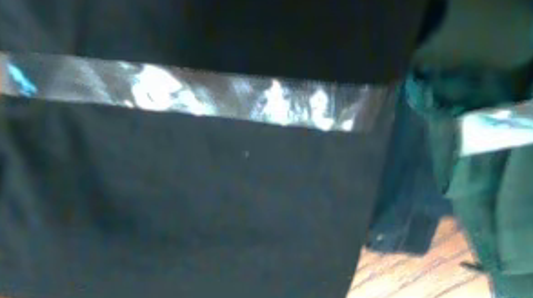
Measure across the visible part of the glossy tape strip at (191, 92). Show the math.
Physical span ≈ 1.2 cm
Opposite edges: (190, 114), (194, 69)
Apparent span = sqrt((194 - 190)^2 + (114 - 69)^2) = 45 px
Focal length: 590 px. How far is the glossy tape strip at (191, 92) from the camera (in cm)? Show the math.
Distance = focal length * physical span / apparent span = 590 * 1.2 / 45 = 15.7 cm
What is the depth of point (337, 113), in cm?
15.2
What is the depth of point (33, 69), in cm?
16.5
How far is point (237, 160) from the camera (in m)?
0.162
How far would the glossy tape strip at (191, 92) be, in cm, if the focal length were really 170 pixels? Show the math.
Distance = focal length * physical span / apparent span = 170 * 1.2 / 45 = 4.5 cm
